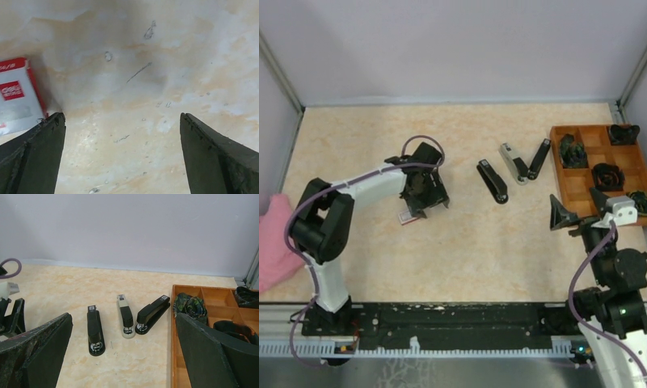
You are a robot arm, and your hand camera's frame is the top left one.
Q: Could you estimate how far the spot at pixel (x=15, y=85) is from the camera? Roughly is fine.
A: 12 centimeters
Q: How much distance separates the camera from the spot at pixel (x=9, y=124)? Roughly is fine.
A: 14 centimeters
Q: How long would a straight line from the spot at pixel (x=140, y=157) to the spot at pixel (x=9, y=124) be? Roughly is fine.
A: 10 centimeters
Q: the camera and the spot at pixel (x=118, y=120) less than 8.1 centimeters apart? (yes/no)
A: no
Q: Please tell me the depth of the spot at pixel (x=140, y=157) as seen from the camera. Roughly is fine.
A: 20 centimeters
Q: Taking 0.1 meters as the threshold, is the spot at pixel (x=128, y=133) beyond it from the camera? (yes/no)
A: yes
